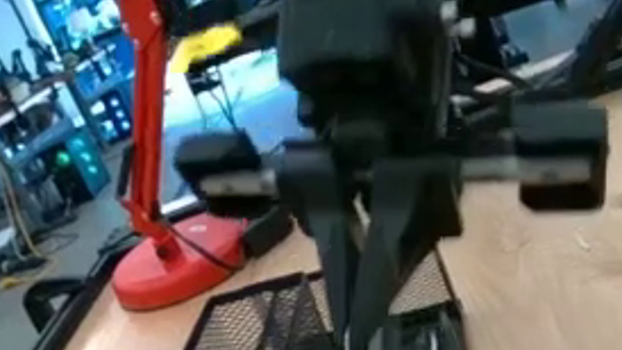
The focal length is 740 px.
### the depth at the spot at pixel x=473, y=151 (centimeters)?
31.7 centimeters.

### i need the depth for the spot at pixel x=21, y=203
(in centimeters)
416.1 centimeters.

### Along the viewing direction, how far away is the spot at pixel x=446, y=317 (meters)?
0.448 meters.

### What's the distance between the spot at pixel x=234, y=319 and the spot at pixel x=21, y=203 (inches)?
156.1 inches.

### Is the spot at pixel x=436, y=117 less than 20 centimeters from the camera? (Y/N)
N.

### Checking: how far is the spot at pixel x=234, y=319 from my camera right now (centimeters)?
55.8 centimeters.

